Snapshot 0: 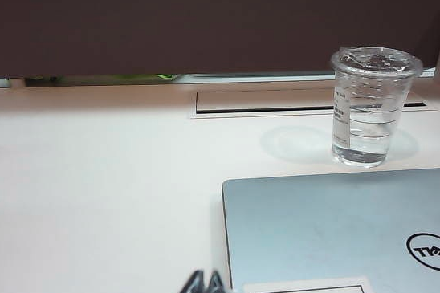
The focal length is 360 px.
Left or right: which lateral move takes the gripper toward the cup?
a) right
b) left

a

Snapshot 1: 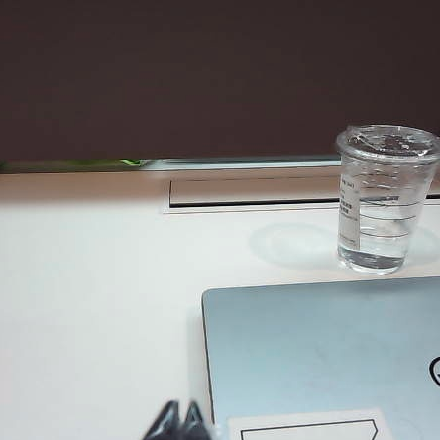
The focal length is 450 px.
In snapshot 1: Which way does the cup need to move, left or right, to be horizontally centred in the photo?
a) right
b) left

b

